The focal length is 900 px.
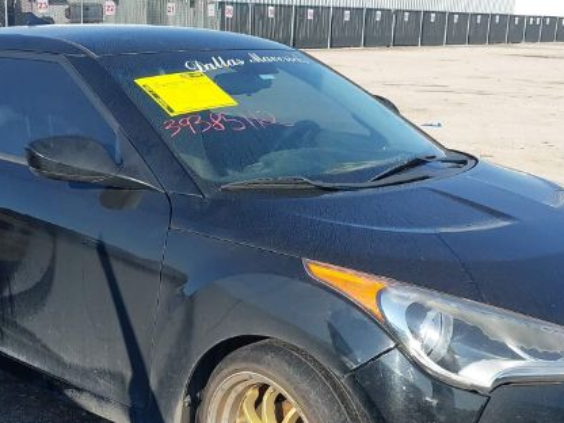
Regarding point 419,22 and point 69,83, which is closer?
point 69,83

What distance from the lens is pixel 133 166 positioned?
3162 mm

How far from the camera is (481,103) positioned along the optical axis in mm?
18395

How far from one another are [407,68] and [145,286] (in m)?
27.6

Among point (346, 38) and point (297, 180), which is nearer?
point (297, 180)

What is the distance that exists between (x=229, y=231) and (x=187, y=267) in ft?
0.61

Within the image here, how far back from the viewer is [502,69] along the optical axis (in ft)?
104

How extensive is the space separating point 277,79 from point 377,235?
1322 mm

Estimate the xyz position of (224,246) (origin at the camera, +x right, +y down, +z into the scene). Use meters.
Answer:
(-0.18, 0.11, 2.86)

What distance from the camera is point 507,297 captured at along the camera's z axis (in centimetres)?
257

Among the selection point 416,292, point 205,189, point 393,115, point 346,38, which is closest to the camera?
point 416,292

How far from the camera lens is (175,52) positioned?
12.3ft

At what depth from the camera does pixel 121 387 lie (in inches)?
124

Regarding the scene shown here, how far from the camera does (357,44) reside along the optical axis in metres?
44.5

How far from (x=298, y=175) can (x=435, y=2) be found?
56.6m

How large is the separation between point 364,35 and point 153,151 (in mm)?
42658

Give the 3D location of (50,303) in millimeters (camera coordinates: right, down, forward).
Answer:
(-868, 343, 3335)

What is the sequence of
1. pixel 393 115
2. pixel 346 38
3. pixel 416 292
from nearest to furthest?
pixel 416 292
pixel 393 115
pixel 346 38

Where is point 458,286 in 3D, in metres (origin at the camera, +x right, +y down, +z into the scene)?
(0.50, 0.21, 2.57)

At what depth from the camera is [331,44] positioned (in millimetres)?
41662

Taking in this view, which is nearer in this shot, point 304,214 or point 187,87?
point 304,214

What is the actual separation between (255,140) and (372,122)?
2.55 ft

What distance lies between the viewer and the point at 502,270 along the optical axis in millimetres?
2684
